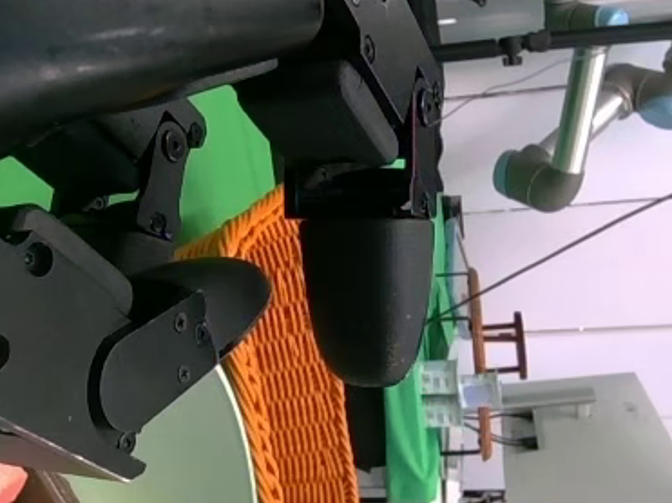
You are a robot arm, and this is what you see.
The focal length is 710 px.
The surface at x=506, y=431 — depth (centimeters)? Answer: 163.7 cm
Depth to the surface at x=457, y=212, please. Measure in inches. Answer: 74.5 in
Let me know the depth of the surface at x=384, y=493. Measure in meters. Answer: 1.128 m
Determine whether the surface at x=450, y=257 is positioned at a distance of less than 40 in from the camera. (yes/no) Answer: No
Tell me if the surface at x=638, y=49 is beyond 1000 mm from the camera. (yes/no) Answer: Yes
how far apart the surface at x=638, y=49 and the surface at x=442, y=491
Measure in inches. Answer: 46.5 in
